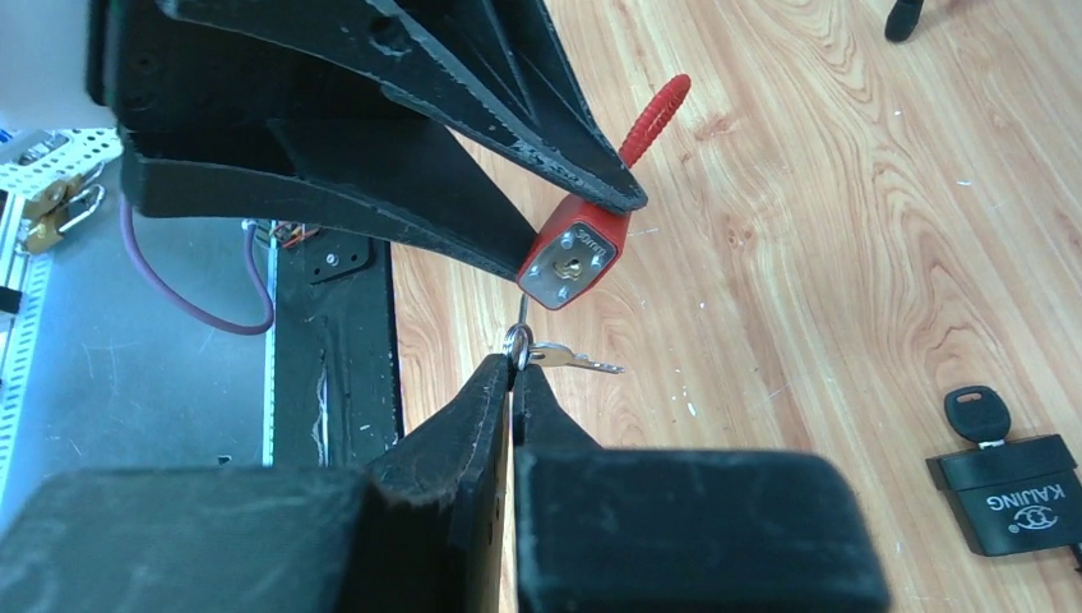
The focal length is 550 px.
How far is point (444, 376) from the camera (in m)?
0.423
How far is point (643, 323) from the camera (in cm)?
38.1
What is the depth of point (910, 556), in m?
0.288
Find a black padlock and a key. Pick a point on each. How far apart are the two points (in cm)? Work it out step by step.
Black padlock: at (1008, 482), depth: about 26.2 cm
Key: at (550, 354), depth: about 15.2 cm
Offset in the image plane: about 23.6 cm
Depth offset = 26.2 - 15.2 = 11.0 cm
Total distance = sqrt(offset in the image plane^2 + depth offset^2) = sqrt(23.6^2 + 11.0^2) = 26.0 cm
